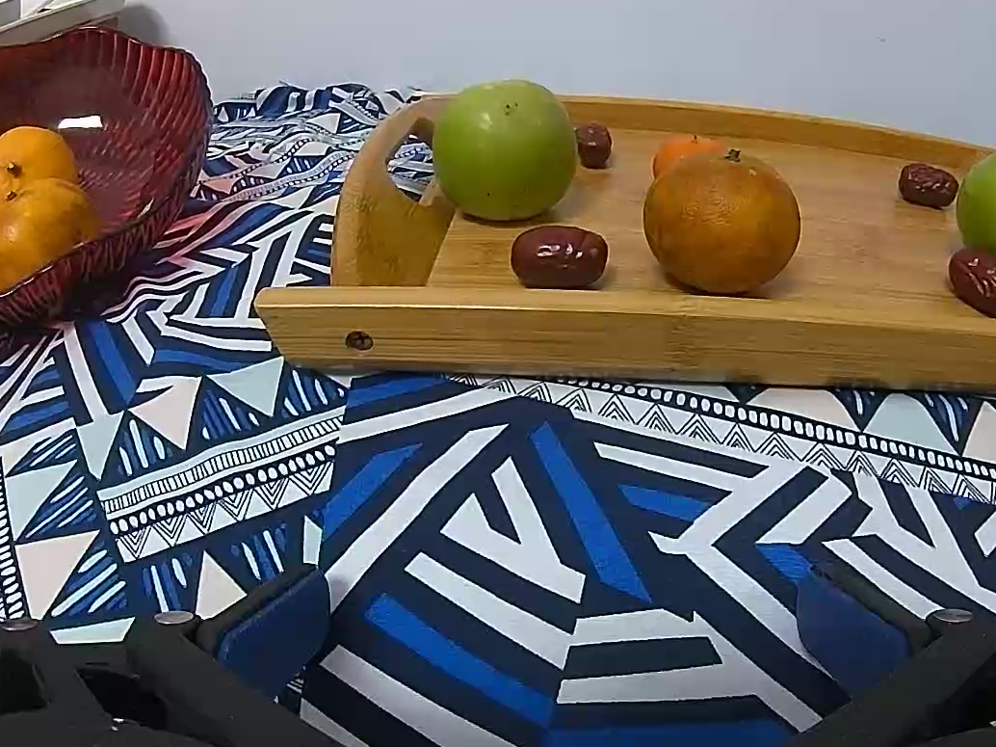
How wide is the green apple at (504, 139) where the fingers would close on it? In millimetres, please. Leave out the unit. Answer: 55
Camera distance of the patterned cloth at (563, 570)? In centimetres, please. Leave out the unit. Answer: 16.2
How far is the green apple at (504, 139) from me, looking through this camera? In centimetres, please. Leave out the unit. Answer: 25.3
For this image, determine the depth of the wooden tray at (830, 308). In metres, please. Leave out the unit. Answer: 0.199
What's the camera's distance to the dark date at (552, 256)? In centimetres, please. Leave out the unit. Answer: 22.7
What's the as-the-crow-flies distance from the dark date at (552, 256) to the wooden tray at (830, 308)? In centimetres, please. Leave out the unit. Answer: 8.8
